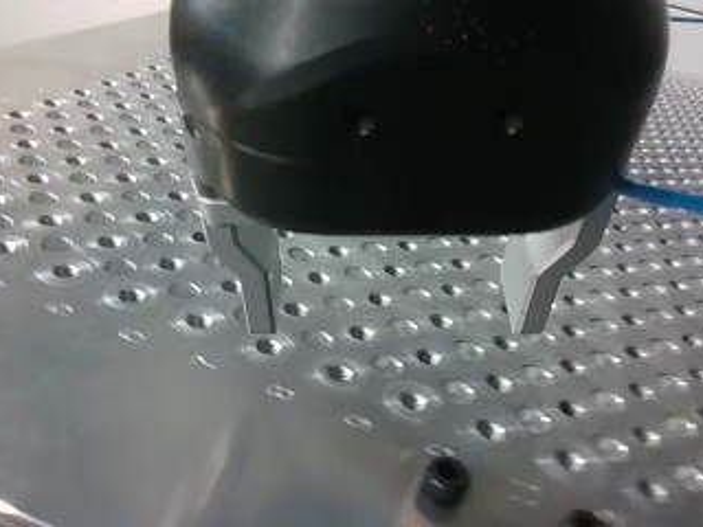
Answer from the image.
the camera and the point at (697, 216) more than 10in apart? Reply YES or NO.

YES.

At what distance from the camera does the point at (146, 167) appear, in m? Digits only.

0.246

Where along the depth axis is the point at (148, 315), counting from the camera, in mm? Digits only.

173

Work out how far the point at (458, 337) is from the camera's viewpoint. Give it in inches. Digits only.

7.7

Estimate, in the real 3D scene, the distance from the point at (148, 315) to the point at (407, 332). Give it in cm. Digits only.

7.3

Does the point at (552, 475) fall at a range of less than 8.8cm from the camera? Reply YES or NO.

NO.

